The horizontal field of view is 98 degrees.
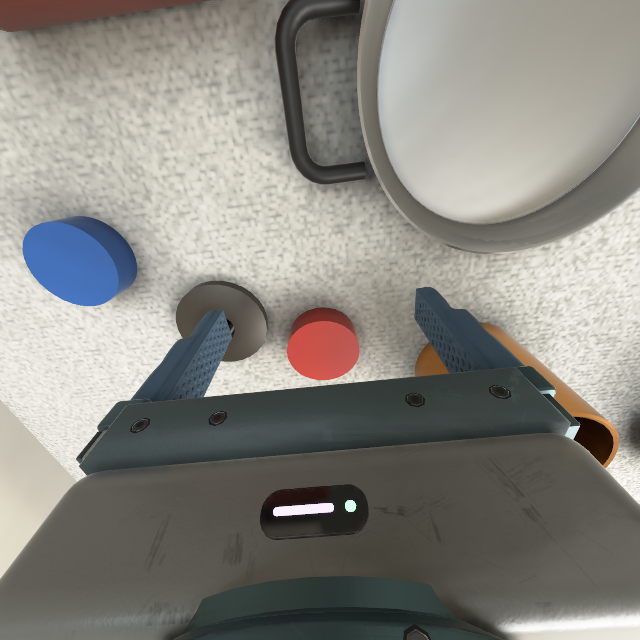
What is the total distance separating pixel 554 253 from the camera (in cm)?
20.0

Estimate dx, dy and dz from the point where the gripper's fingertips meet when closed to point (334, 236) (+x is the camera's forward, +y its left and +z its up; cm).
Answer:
(2.8, -1.0, 5.4)

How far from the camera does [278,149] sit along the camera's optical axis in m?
0.166

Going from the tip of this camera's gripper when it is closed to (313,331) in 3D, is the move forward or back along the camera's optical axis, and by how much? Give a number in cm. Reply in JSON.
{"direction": "forward", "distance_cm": 4.0}

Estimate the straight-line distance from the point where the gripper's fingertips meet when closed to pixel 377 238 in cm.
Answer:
7.3

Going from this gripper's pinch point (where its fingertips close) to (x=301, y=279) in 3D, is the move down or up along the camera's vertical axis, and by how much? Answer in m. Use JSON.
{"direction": "up", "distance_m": 0.027}

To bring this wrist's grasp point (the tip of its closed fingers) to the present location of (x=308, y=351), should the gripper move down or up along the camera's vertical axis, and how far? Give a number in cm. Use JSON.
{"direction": "down", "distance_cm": 2.8}

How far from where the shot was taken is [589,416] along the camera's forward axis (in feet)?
0.477

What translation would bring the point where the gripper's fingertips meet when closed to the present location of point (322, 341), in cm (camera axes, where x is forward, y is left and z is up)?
(4.4, -0.2, -2.0)

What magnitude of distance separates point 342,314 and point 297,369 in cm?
5.7

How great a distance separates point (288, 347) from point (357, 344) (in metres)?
0.053

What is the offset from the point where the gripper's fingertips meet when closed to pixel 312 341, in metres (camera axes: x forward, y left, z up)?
(0.044, 0.006, -0.020)

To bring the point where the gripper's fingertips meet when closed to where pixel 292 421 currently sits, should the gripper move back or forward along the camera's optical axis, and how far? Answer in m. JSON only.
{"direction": "back", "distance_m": 0.096}

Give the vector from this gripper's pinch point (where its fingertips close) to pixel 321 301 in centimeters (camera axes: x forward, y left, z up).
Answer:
(5.2, -0.1, 1.1)

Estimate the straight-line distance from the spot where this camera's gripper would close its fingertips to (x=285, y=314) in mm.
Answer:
64

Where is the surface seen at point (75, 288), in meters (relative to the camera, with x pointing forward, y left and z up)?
(0.185, 0.163, 0.021)

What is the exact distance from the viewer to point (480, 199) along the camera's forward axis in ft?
0.581

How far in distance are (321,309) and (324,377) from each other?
56mm

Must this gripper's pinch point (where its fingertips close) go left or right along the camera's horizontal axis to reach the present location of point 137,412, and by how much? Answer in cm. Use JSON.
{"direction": "left", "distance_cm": 5.1}

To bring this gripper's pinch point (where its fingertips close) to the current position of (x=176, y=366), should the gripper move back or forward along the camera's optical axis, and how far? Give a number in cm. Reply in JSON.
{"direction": "back", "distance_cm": 4.9}
